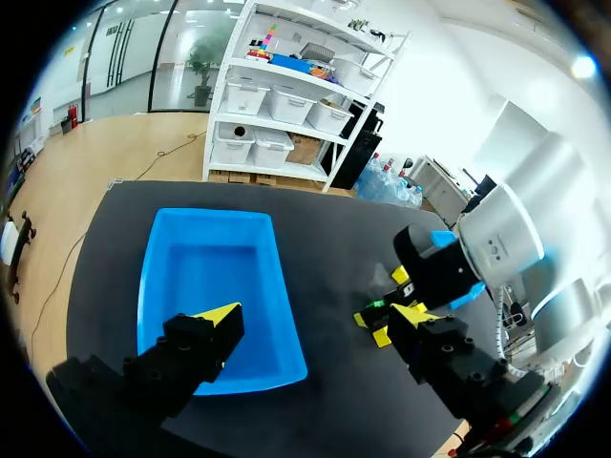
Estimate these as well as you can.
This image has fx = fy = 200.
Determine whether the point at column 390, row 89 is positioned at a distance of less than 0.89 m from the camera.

No.

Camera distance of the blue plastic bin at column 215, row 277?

Approximately 0.265 m.

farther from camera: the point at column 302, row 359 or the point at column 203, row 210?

The point at column 203, row 210.

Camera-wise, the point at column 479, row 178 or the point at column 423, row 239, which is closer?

The point at column 423, row 239.

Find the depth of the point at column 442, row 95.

Approximately 1.792 m.

